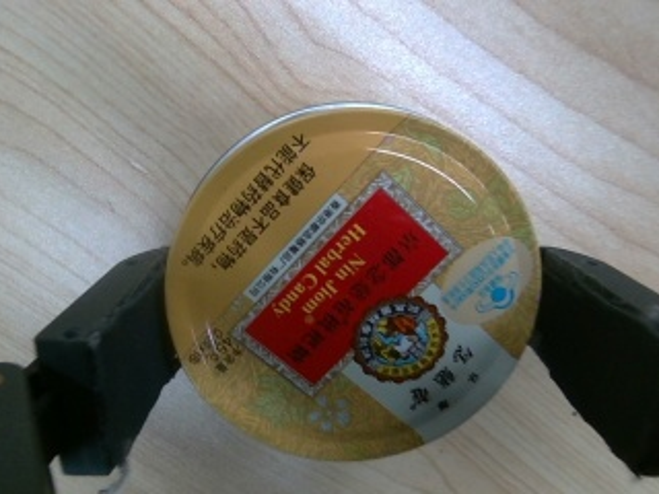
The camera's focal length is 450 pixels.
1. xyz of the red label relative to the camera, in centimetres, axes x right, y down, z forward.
(1.0, 0.1, 6.8)
